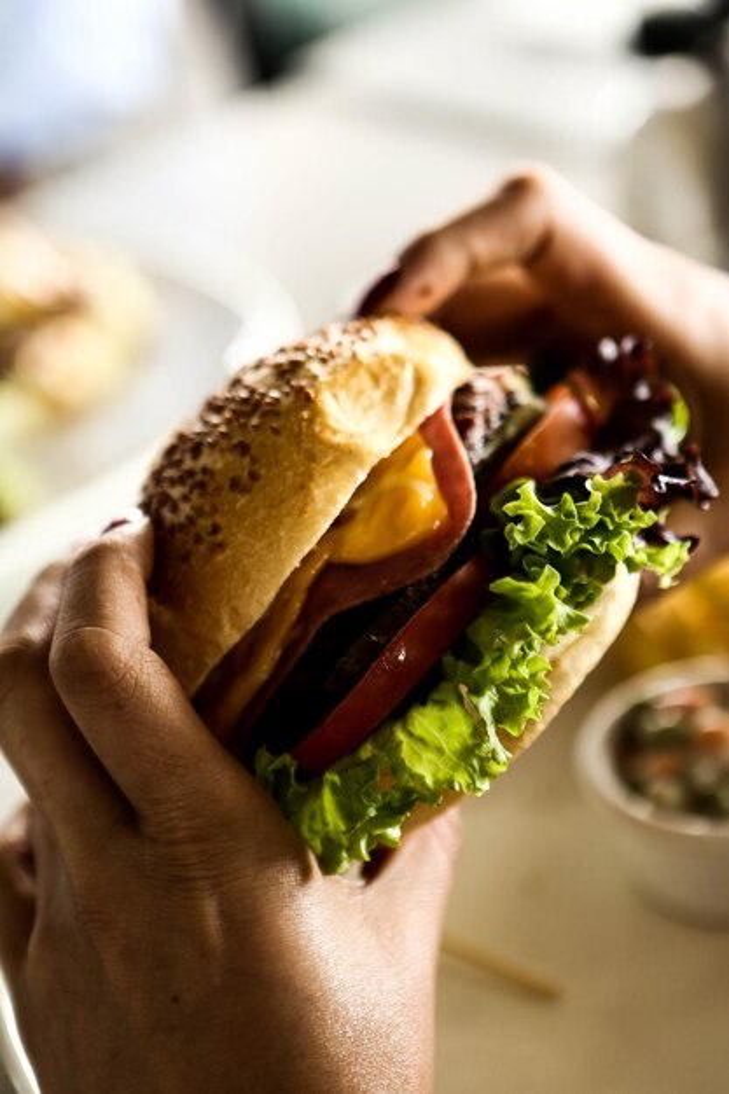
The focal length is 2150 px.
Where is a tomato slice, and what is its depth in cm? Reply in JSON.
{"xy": [399, 666], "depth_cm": 41.6}
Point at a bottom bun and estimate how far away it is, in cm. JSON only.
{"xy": [565, 673], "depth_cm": 42.2}
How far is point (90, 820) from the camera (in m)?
0.39
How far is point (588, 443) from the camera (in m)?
0.46
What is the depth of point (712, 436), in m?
0.53
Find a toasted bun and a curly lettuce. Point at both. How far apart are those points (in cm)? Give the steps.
Toasted bun: at (278, 472), depth ≈ 43.1 cm
Curly lettuce: at (481, 670), depth ≈ 41.0 cm
Offset in the image plane ≈ 5.5 cm
Depth offset = 43.1 − 41.0 = 2.1 cm
Total distance = √(offset in the image plane² + depth offset²) = √(5.5² + 2.1²) = 5.9 cm
